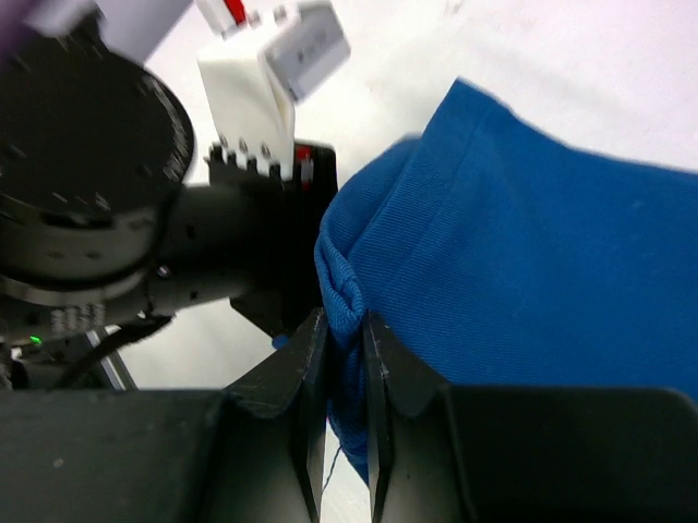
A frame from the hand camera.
The point at (508, 64) has a depth from the camera of 30.9 centimeters.
The point at (312, 329) sits 12.0 centimeters from the camera.
Looking at the point at (164, 262) and the point at (545, 308), the one further back is the point at (545, 308).
From where the picture was taken, the point at (29, 236) is about 10.2 centimeters away.
The estimated depth of the point at (47, 187) from the camera is 9.0 centimeters.
Measured from the camera, the point at (677, 32) is 26.9 centimeters away.
The distance separating the point at (29, 236) and the point at (677, 32) is roughly 35.9 centimeters.
